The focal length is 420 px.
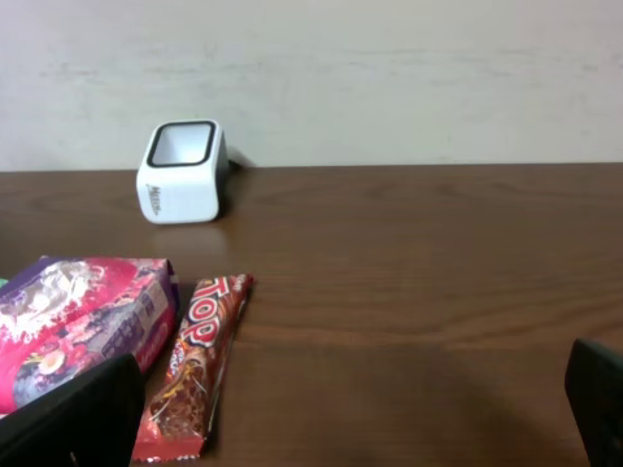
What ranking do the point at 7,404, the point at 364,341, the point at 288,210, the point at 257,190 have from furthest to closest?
the point at 257,190 > the point at 288,210 > the point at 364,341 > the point at 7,404

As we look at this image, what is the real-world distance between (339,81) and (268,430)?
1.436ft

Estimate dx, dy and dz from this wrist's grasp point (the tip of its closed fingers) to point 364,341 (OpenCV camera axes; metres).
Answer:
(0.033, 0.049, 0.226)

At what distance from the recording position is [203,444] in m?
0.250

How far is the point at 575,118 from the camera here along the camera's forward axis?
0.537 metres

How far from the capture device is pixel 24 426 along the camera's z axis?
0.067 metres

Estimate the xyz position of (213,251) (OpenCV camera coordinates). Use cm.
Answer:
(-10.1, 1.8, 44.9)

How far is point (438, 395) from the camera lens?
0.902ft

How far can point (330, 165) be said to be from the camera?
0.620 meters

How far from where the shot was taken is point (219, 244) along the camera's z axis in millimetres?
458

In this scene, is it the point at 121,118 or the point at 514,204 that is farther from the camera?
the point at 121,118

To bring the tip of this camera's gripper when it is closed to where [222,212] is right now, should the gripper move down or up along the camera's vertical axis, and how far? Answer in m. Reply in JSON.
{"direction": "up", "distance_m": 0.060}

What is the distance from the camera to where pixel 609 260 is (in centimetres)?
38.0

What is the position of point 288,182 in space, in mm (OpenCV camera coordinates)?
(-30, -70, 580)

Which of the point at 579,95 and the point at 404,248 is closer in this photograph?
the point at 404,248

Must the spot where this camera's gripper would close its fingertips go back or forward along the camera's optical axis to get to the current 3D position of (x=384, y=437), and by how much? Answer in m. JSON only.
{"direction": "forward", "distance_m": 0.159}

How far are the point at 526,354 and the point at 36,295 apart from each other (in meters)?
0.342

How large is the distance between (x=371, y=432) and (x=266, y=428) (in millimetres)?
66

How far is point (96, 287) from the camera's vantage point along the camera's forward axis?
30.5 cm

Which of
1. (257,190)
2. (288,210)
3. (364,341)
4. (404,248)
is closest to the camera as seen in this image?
(364,341)

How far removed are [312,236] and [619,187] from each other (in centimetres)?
39.5

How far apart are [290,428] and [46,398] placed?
8.44 inches

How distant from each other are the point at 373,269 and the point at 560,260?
0.593 feet

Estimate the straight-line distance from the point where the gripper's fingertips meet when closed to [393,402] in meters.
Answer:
0.201

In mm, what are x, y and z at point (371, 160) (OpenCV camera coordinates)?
(89, -106, 607)

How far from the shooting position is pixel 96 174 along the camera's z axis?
0.656 meters

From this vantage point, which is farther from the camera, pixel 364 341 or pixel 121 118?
pixel 121 118
